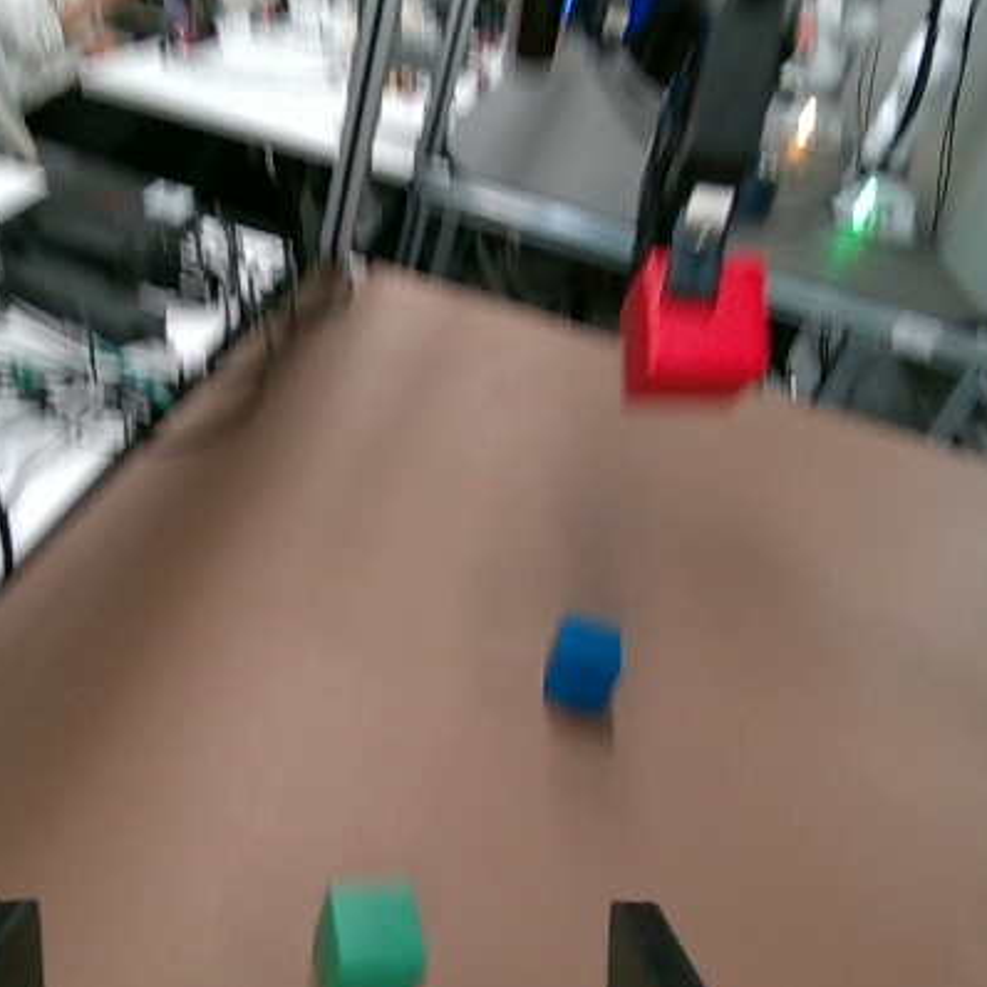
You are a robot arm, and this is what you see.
Operator: Can you confirm whether the blue block near <584, 663> is narrower than 7 cm?
A) No
B) Yes
Robot: B)
Operator: To put the red block near <695, 326> at the blue block near <584, 663>, which way in the frame must it move? Choose up or down.
A) up
B) down
Robot: B)
Operator: Along the camera's depth axis, is the red block near <695, 326> closer or farther than the blue block near <584, 663>?
A) farther
B) closer
Robot: B)
